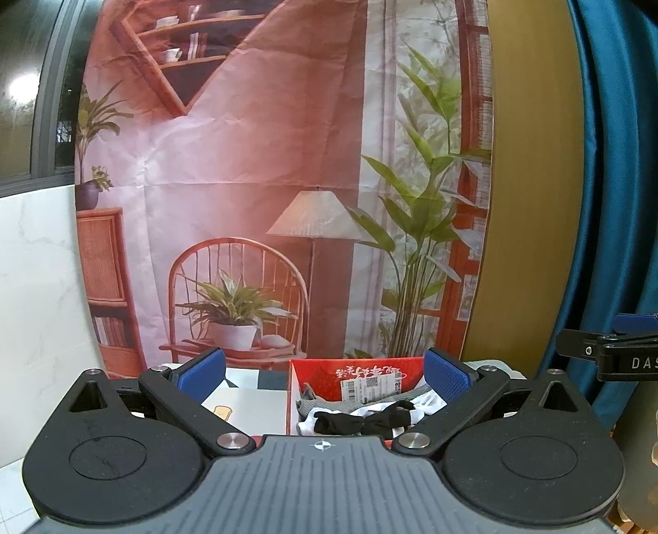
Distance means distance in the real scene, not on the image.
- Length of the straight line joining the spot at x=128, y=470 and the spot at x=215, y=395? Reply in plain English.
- Straight-line distance, the spot at x=128, y=470 to the spot at x=215, y=395: 64.1 centimeters.
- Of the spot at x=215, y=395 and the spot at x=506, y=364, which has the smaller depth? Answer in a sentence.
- Of the spot at x=215, y=395 and the spot at x=506, y=364, the lower depth value goes to the spot at x=215, y=395.
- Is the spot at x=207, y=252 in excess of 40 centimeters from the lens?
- yes
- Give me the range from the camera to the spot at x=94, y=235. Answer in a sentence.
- The spot at x=94, y=235 lies at roughly 68.5 centimeters from the camera.
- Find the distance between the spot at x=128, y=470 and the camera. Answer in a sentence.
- In this image, the depth of the spot at x=128, y=470 is roughly 4.2 centimeters.
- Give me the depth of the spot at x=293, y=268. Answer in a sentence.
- The spot at x=293, y=268 lies at roughly 77.4 centimeters from the camera.
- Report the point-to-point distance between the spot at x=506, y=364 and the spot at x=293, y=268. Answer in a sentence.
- In the real scene, the spot at x=506, y=364 and the spot at x=293, y=268 are separated by 71.6 centimeters, point to point.
